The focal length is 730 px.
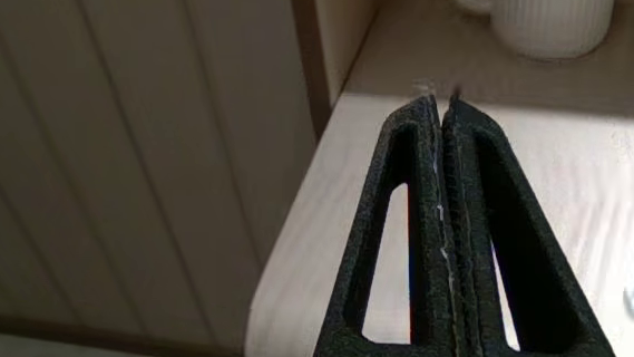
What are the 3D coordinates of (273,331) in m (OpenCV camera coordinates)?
(-0.024, 0.085, 0.416)

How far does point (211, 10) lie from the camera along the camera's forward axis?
745 mm

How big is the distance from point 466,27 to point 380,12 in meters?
0.074

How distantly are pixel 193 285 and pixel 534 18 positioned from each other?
792mm

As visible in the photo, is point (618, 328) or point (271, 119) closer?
point (618, 328)

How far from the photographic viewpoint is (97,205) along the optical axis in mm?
1069

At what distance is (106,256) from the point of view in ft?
3.817

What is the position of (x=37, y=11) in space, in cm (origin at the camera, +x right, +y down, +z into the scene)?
(-30.7, -18.5, 82.0)

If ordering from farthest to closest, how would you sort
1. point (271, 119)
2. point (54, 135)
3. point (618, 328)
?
point (54, 135)
point (271, 119)
point (618, 328)

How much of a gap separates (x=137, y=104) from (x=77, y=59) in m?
0.084

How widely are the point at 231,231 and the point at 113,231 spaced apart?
201 millimetres

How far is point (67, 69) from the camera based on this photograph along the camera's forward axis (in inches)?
34.38

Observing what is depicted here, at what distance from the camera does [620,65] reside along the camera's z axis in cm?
51.4

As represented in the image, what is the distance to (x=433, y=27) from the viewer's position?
0.574 meters

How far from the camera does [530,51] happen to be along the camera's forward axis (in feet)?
1.727

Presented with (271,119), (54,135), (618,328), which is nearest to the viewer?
(618,328)

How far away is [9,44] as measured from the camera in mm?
870

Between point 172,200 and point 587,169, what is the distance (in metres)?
0.669

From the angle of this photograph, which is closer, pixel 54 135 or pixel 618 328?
pixel 618 328

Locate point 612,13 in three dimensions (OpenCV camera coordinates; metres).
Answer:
(0.235, -0.131, 0.555)

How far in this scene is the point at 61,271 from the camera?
1244 millimetres

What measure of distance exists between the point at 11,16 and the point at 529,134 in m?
0.619
